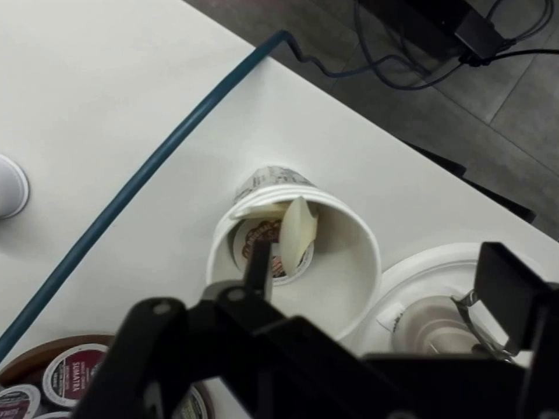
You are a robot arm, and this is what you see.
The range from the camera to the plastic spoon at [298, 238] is 19 centimetres.
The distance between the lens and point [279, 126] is 32 centimetres.
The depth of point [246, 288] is 12 centimetres.
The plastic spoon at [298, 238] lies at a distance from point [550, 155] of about 132 centimetres.
